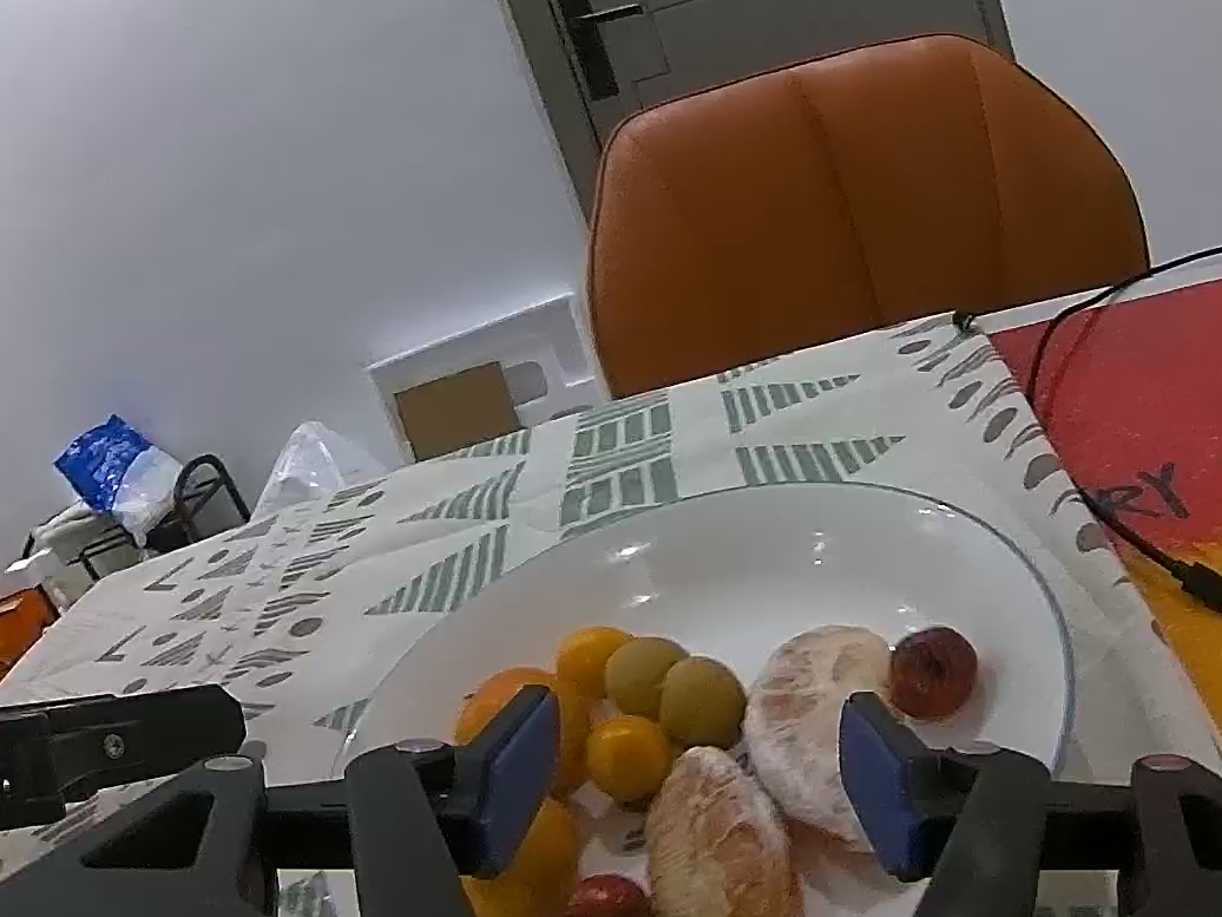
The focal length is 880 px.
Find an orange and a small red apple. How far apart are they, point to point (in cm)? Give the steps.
Orange: pixel (626, 752), depth ≈ 23.5 cm
Small red apple: pixel (935, 662), depth ≈ 22.2 cm
Difference in the image plane ≈ 8.6 cm
Depth difference = 23.5 − 22.2 = 1.3 cm
Straight-line distance = √(difference in the image plane² + depth difference²) = √(8.6² + 1.3²) = 8.7 cm
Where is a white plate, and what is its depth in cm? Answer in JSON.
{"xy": [738, 571], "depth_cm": 29.9}
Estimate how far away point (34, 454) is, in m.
1.87
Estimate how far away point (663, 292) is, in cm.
69.6
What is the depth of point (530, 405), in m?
1.79
